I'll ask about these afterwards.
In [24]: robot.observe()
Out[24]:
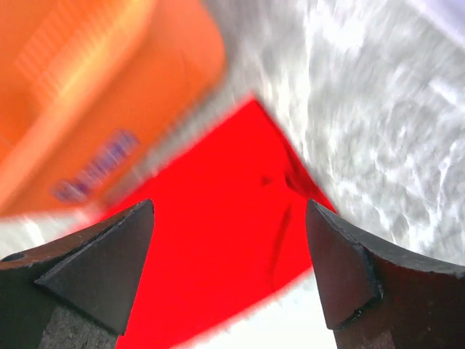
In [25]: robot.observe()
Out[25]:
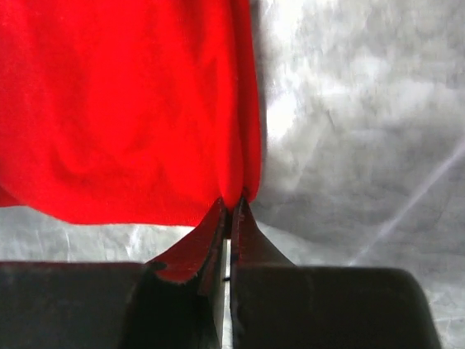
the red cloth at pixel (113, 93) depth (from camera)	5.7 in.
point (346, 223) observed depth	5.2 in.
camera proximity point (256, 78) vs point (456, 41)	Point (456, 41).
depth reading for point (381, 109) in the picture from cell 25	4.3 in.
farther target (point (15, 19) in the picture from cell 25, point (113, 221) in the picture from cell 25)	Point (113, 221) in the picture from cell 25.
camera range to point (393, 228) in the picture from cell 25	4.9 in.
